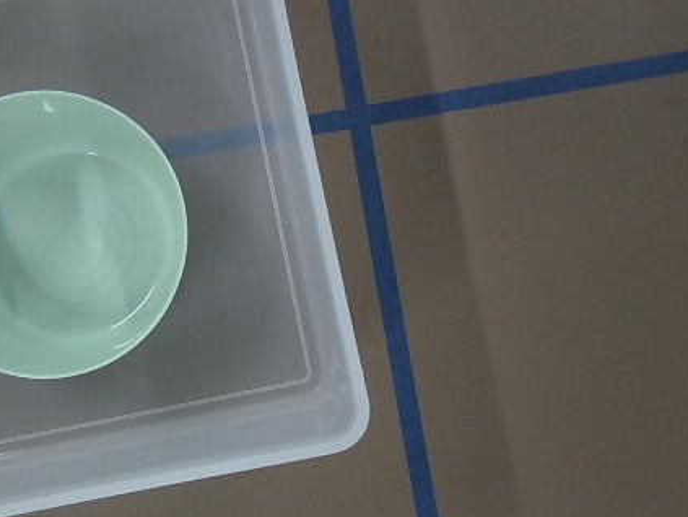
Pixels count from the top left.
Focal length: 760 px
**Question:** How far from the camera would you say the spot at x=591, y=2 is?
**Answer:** Approximately 37.4 cm.

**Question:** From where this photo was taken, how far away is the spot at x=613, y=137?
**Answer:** Approximately 37.0 cm.

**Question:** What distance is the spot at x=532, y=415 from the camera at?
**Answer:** Approximately 35.7 cm.

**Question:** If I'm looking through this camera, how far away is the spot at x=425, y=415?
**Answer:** Approximately 35.4 cm.

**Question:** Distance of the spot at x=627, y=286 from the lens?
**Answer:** Approximately 36.5 cm.

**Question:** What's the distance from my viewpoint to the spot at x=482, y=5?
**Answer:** Approximately 37.0 cm.

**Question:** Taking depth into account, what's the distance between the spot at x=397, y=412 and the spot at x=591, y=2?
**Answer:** Approximately 21.3 cm.

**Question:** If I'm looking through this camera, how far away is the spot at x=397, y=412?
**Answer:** Approximately 35.3 cm.

